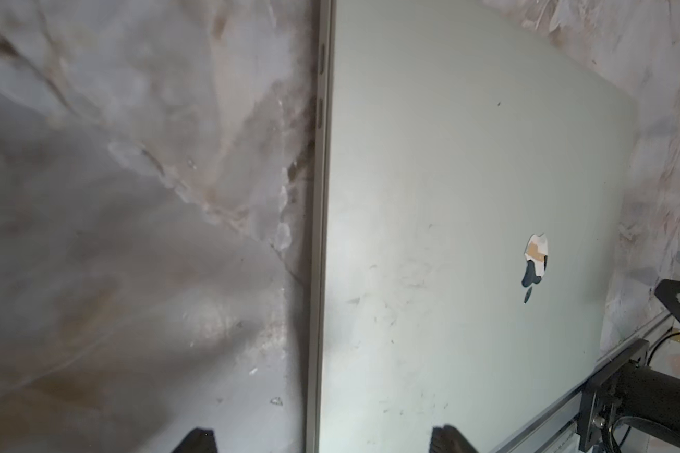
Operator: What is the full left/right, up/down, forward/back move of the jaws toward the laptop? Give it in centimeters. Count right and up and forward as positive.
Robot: [7.1, 5.6, 10.7]
